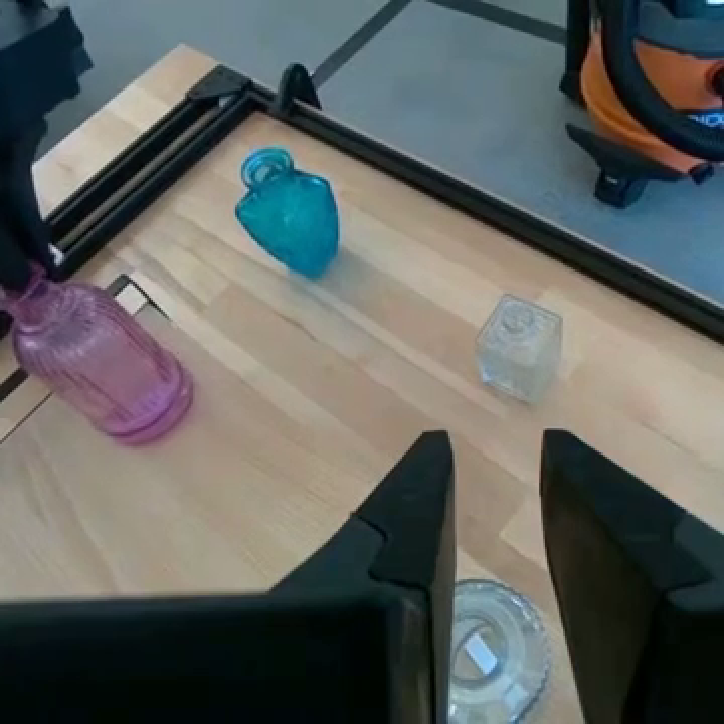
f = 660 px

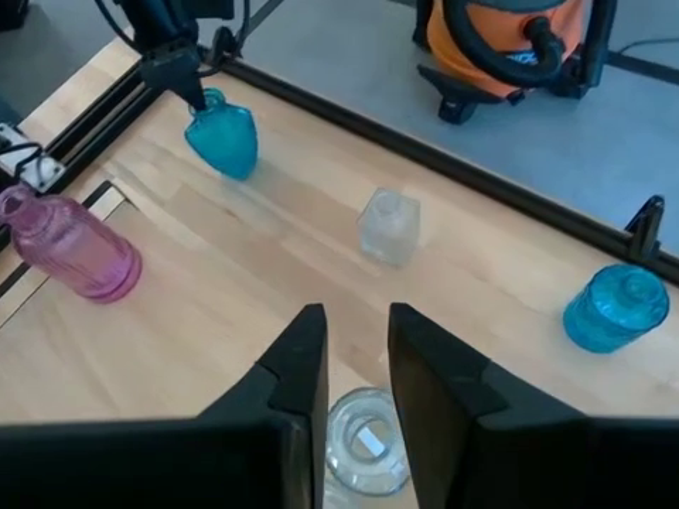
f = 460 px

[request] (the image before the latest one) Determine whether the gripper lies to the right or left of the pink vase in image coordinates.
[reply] Right.
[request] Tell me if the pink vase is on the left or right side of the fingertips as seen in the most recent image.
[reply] Left.
